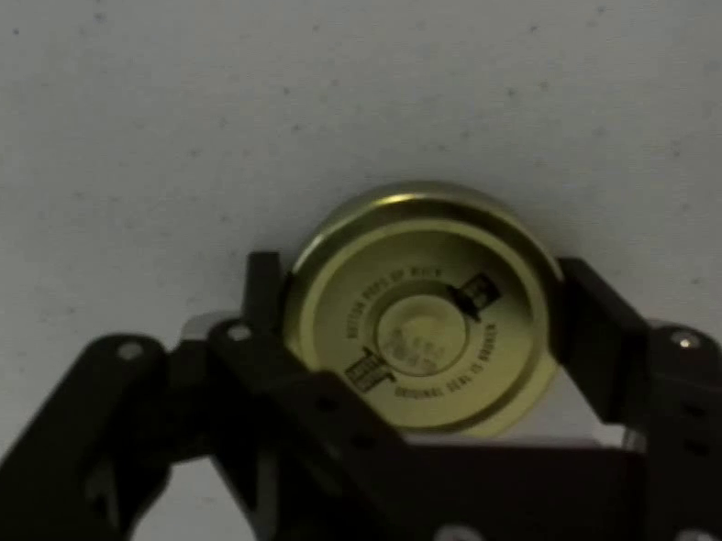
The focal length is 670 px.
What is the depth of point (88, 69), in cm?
15.1
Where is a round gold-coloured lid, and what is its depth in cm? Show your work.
Pixel: (422, 290)
Opposite edges: (320, 229), (547, 383)
Size in the image = √((547 − 320)² + (383 − 229)²) = 274 px
Physical size ≈ 6.2 cm
Distance from the camera = focal length × physical size ÷ size in the image = 670 × 6.2 ÷ 274 = 15.2 cm
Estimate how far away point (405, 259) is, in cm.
14.8
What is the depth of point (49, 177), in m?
0.159
